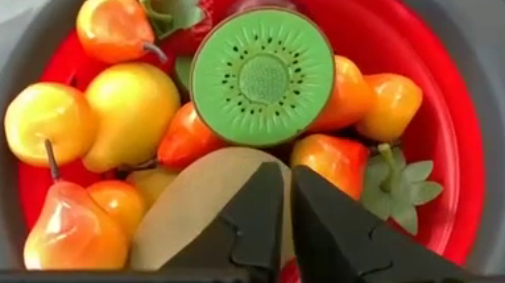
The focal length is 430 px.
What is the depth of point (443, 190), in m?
0.169
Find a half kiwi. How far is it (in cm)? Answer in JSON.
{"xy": [261, 78], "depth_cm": 14.8}
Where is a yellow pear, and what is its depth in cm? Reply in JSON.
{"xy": [128, 113], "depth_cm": 17.1}
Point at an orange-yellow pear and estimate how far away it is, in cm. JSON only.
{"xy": [70, 232], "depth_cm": 12.8}
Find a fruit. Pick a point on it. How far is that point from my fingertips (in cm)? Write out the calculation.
Where the fingertips would meet: at (286, 191), depth ≈ 11.0 cm
Fruit: at (216, 127), depth ≈ 15.1 cm
Ahead = object depth - fingertip depth = 15.1 - 11.0 = 4.1 cm
Right of the fingertips ≈ -2.1 cm
Down from the fingertips ≈ -1.5 cm
Distance = √(ahead² + right² + down²) = √(4.1² + (-2.1)² + (-1.5)²) = 4.8 cm
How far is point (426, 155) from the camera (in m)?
0.181
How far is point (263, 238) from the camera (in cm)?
6.8
